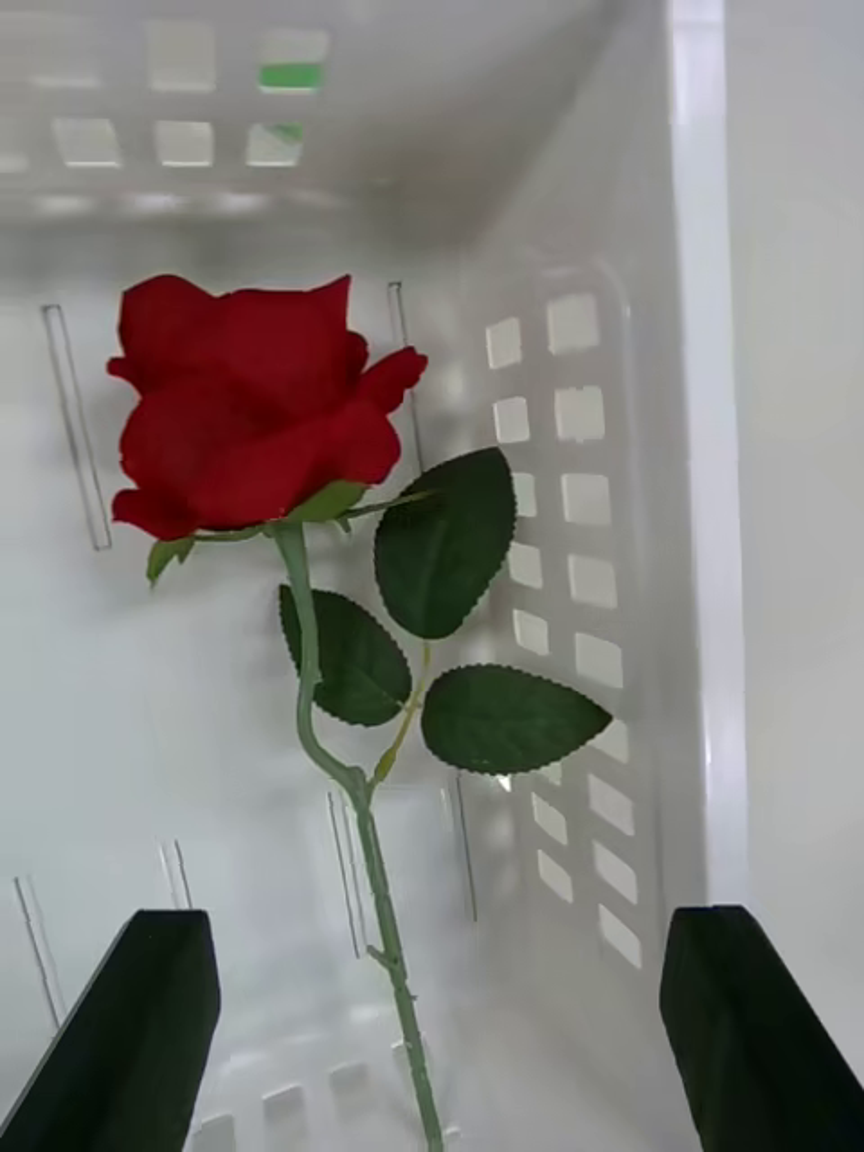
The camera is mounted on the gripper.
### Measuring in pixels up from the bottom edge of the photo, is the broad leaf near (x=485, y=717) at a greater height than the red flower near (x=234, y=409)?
no

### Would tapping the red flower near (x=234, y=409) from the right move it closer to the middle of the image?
no

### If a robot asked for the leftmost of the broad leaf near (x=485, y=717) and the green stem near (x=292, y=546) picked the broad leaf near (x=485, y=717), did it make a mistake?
yes

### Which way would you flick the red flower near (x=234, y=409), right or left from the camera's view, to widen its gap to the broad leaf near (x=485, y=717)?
left

